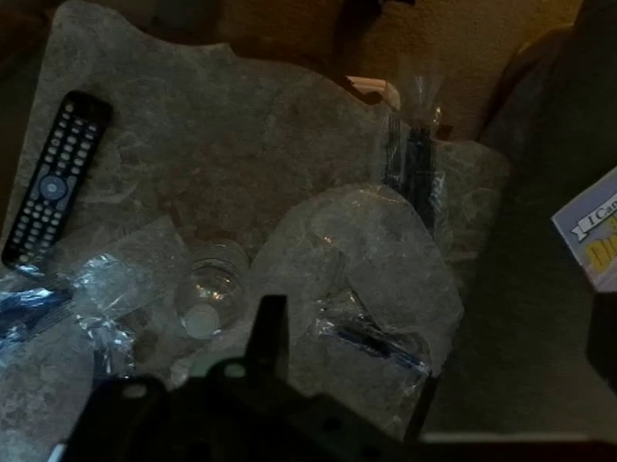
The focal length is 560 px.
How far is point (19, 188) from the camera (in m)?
0.602
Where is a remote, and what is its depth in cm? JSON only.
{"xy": [83, 116], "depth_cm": 58.5}
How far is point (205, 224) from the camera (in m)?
0.646
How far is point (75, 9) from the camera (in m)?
0.584
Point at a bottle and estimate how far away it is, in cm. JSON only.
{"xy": [208, 294], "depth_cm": 49.5}
